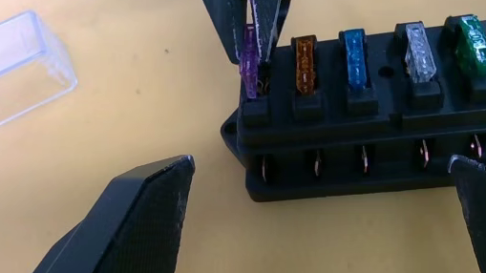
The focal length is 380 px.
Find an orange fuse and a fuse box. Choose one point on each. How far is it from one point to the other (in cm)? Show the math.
Orange fuse: at (304, 43), depth ≈ 10.4 cm
Fuse box: at (355, 114), depth ≈ 10.3 cm
Gap in the image plane ≈ 2.4 cm
Depth gap = 10.4 - 10.3 = 0.1 cm
Distance = √(gap in the image plane² + depth gap²) = √(2.4² + 0.1²) = 2.4 cm
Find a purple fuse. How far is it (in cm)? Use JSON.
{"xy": [249, 62], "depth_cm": 9.7}
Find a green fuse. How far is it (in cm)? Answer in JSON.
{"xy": [475, 56], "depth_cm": 9.9}
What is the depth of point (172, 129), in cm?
14.3
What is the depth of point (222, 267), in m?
0.109
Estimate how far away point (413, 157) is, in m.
0.113
